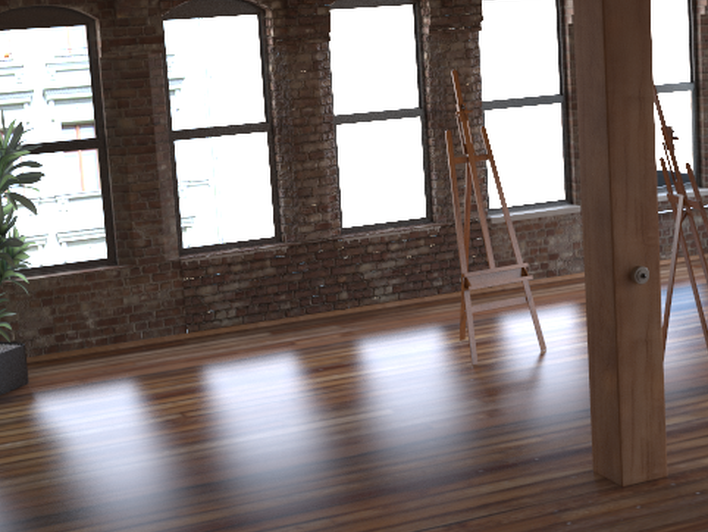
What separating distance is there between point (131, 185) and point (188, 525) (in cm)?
439

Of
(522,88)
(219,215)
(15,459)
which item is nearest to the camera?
(15,459)

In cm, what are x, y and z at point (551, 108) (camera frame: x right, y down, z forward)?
(187, -149, 1223)

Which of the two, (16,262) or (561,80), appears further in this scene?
(561,80)

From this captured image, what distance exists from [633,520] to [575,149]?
623 centimetres

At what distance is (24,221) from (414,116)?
357 centimetres

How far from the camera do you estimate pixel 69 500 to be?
24.2 feet

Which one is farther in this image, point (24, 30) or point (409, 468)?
point (24, 30)

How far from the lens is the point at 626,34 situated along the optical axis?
6.63 metres

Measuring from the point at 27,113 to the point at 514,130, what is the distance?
176 inches

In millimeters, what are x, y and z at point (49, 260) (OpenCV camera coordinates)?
(-2499, -46, 10680)

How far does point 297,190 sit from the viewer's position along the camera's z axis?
11.2 metres

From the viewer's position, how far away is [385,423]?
8376mm

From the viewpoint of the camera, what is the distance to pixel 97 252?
35.5 feet

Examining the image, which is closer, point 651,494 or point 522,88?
point 651,494

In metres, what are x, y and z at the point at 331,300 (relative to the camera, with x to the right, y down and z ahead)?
(-0.20, 0.30, 11.49)

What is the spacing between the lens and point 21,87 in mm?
10409

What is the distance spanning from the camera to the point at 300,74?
1107cm

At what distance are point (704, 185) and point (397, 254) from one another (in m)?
3.41

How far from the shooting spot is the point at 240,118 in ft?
36.5

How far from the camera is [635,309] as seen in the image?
271 inches

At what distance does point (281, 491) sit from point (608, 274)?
85.4 inches

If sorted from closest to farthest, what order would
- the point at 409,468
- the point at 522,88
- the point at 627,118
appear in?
the point at 627,118 → the point at 409,468 → the point at 522,88
